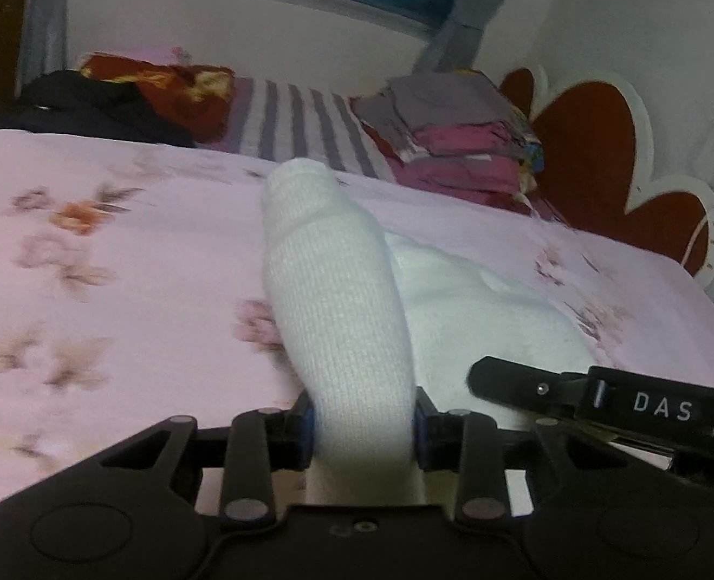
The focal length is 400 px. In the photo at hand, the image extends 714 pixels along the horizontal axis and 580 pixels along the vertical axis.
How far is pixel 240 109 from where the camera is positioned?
1288 millimetres

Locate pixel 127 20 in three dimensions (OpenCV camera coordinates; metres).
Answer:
(-1.016, -1.185, 1.256)

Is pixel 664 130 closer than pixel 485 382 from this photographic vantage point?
No

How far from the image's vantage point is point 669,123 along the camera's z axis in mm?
986

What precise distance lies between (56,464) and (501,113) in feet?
5.17

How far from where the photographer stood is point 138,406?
8.39 inches

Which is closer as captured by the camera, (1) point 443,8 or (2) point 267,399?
(2) point 267,399

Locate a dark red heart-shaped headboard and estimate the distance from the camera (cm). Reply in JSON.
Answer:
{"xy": [592, 169], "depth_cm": 126.3}

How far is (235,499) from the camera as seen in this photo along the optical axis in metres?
0.06

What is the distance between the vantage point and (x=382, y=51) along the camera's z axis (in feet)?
5.44

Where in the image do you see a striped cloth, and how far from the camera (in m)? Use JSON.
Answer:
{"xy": [295, 121], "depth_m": 1.346}

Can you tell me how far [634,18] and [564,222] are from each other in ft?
3.20

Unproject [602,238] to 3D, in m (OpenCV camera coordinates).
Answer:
(0.493, -0.106, 0.702)

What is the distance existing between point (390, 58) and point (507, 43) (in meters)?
0.62

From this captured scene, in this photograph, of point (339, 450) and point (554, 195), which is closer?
point (339, 450)

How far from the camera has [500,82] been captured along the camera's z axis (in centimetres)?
179.9

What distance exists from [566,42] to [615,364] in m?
1.75

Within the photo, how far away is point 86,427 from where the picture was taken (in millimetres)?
188

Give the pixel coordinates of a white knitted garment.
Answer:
[337, 300]

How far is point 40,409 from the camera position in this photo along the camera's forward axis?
0.595 ft

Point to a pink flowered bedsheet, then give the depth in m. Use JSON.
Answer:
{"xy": [104, 267], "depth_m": 0.273}
